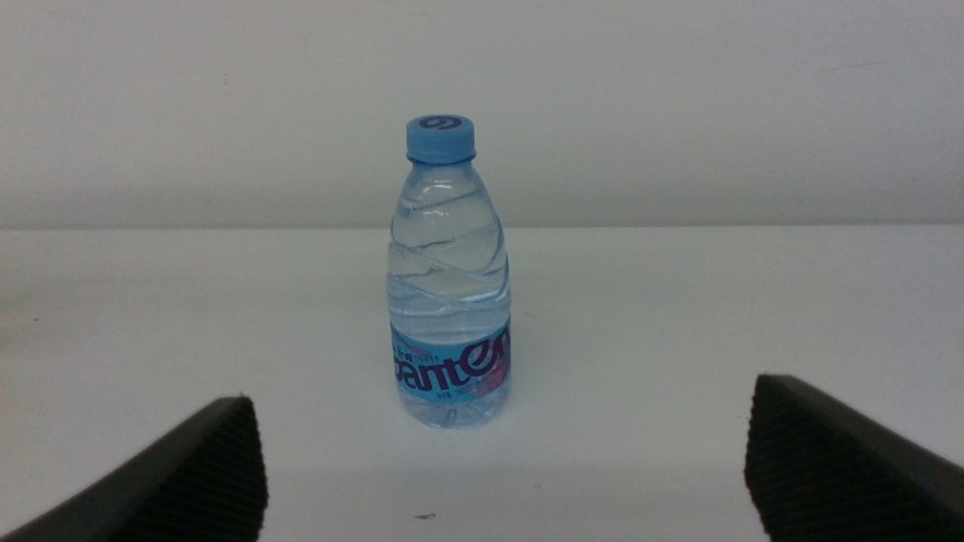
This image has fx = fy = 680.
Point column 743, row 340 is zero centimetres above the work surface.
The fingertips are seventeen centimetres off the work surface.
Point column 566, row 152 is five centimetres above the work surface.
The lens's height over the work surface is twenty-six centimetres.
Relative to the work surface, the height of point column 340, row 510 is zero centimetres.
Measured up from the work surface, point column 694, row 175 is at three centimetres.
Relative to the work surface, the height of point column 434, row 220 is thirteen centimetres.
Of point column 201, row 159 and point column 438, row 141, point column 438, row 141 is higher.
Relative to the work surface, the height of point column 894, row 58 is thirteen centimetres.
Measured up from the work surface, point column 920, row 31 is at fifteen centimetres.
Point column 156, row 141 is seven centimetres above the work surface.
